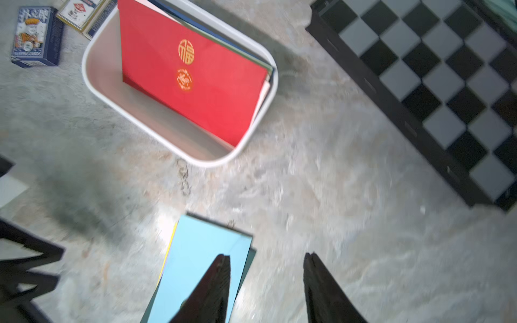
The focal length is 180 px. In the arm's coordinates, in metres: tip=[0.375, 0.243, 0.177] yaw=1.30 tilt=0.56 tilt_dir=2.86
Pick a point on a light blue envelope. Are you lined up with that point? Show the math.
Light blue envelope: at (202, 239)
Going straight down, the gripper lands at: (263, 207)
Gap right in the image ≈ -0.092 m
Gap up in the image ≈ -0.044 m
Image right, in the arm's axes = (cos(yaw), sin(yaw)) = (cos(1.30), sin(1.30)) = (0.267, 0.964)
Image up, in the arm's axes = (-sin(yaw), cos(yaw)) = (-0.964, 0.267)
Move = gap right * image right + gap up * image up = -0.092 * (0.267, 0.964) + (-0.044) * (-0.964, 0.267) = (0.018, -0.100) m
Target = tip + move = (0.375, 0.243) + (0.018, -0.100) = (0.393, 0.143) m
Length of the move = sqrt(0.018^2 + (-0.100)^2) = 0.102 m
Lined up (within 0.02 m)? 0.102 >= 0.02, so no
